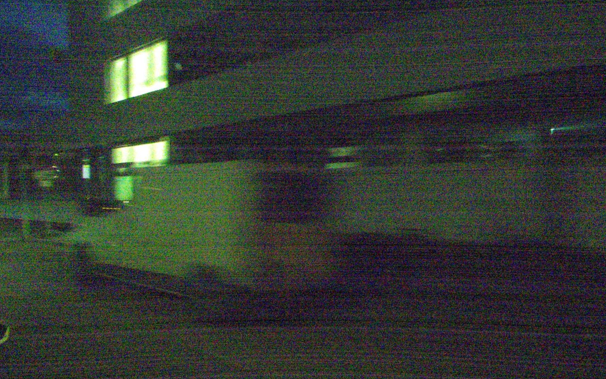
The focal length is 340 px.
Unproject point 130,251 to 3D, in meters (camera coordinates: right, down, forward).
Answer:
(-2.47, 0.85, 4.87)

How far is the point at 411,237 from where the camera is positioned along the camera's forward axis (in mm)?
7599

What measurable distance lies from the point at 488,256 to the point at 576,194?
8.00ft

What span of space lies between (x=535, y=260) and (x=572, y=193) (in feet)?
7.42

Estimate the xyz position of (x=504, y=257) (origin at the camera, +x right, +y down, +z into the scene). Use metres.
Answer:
(3.39, 1.10, 5.55)

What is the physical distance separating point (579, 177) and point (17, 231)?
1885cm

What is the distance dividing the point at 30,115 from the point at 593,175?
15.9 meters

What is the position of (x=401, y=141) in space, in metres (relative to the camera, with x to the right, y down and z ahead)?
(2.78, -1.30, 9.37)

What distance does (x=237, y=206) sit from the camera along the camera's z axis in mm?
3790

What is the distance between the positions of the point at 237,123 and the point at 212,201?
689cm

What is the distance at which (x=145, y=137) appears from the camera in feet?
43.1

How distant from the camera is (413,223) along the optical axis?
27.2 ft

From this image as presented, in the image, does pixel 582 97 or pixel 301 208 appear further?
pixel 582 97

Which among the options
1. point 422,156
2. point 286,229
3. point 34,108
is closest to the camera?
point 286,229

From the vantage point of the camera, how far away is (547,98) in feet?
20.2

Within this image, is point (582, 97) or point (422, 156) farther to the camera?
point (422, 156)

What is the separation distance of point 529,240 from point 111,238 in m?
7.75

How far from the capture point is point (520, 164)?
7.10 metres

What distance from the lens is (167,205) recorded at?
4.45 m

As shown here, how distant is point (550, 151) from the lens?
20.8 feet

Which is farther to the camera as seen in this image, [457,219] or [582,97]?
[457,219]

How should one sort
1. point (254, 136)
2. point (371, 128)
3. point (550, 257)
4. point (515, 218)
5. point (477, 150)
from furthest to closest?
point (254, 136) > point (371, 128) > point (477, 150) > point (515, 218) > point (550, 257)

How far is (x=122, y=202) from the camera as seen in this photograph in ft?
16.2
